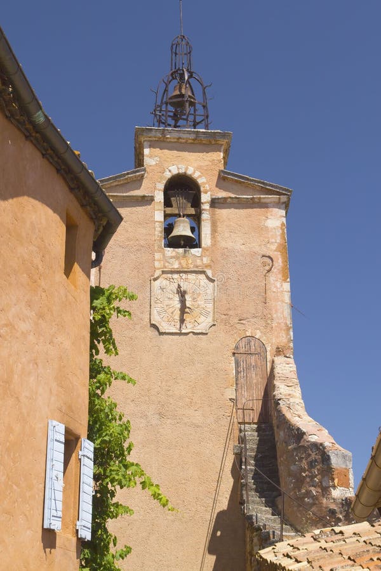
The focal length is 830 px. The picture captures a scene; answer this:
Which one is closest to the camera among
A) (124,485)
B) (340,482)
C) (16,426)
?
(16,426)

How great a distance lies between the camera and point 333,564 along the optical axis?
23.2 feet

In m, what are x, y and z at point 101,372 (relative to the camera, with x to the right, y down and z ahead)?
(-1.09, 1.07, 10.13)

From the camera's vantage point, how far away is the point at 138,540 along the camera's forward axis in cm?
1362

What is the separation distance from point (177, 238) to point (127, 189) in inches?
55.9

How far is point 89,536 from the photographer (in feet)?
27.2

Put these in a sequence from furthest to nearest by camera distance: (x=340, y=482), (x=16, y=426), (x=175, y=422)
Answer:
(x=175, y=422) > (x=340, y=482) > (x=16, y=426)

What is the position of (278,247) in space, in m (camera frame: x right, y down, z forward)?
(1.69, -0.74, 15.90)

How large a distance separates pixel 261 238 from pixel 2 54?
9.77 metres

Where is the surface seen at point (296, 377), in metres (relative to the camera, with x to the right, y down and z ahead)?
(1.86, 1.62, 14.53)

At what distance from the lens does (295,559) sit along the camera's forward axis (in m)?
7.88

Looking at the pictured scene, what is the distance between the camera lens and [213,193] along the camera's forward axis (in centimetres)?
1616

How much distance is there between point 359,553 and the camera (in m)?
7.17

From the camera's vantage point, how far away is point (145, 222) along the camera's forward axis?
15.9 m

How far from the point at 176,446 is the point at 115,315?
8.49 ft

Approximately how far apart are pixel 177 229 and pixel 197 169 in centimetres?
139

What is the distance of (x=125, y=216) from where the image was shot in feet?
52.3

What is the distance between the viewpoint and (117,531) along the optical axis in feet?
45.1

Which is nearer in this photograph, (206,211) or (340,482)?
(340,482)

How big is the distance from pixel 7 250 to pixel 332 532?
4.60m

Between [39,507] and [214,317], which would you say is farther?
[214,317]

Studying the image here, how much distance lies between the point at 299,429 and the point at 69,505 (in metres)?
5.58

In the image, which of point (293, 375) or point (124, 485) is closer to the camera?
point (124, 485)
